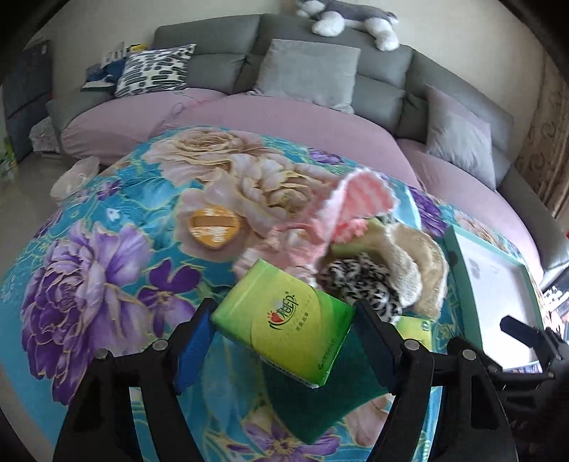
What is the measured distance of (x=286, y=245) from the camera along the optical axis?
0.18m

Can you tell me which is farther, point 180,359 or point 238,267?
point 238,267

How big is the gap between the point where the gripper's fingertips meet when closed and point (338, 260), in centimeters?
8.6

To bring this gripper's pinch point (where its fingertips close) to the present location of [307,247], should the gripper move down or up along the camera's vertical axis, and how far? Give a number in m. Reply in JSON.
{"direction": "up", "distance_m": 0.033}

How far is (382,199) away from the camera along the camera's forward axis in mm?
190

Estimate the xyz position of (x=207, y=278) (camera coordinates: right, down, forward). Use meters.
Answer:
(-0.069, 0.030, 0.190)

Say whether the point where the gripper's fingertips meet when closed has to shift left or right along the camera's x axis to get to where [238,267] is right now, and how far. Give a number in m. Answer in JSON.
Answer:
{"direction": "left", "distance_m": 0.035}

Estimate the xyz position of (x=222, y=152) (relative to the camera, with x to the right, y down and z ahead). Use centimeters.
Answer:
(-10.2, -15.4, 33.2)

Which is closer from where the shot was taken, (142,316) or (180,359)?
(180,359)

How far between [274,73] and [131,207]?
0.77m

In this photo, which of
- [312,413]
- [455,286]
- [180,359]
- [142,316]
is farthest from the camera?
[455,286]

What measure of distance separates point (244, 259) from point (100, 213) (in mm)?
214

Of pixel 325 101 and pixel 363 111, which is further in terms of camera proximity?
pixel 363 111

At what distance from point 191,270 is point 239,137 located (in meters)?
0.31

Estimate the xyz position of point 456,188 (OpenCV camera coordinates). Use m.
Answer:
(0.510, -0.167, 0.481)

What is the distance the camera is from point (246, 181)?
0.940 feet

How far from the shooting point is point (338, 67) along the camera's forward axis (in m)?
0.64

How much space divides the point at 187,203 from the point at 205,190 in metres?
0.03

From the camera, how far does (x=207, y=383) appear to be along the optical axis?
0.13 m

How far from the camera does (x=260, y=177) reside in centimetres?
29.9

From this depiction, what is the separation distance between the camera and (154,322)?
153 millimetres

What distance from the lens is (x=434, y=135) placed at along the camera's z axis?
62.0 cm

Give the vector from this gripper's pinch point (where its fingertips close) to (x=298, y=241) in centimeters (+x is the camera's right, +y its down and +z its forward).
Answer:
(1.2, -3.8, 4.9)

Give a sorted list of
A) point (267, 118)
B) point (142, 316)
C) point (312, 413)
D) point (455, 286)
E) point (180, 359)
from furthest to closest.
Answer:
point (267, 118), point (455, 286), point (142, 316), point (312, 413), point (180, 359)

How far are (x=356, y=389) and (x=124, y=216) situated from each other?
0.29 m

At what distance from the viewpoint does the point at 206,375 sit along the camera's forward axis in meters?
0.14

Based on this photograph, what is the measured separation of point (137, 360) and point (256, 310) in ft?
0.20
